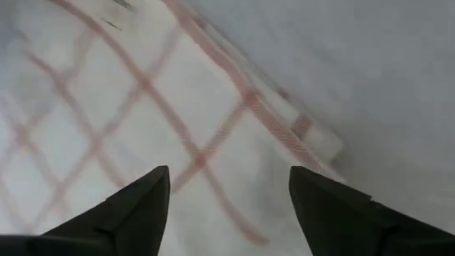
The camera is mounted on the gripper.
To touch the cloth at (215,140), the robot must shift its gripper 0.7 cm left, 0.2 cm up and 4.2 cm forward.
